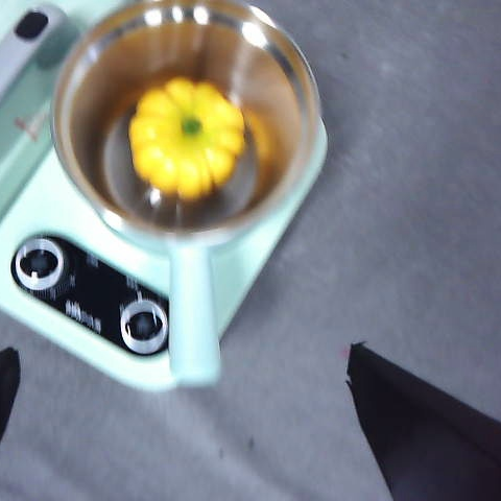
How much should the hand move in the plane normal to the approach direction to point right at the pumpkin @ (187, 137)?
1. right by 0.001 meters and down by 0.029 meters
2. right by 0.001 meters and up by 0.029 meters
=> 2.
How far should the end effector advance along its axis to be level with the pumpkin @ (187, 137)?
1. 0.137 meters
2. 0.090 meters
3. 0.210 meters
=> 3.
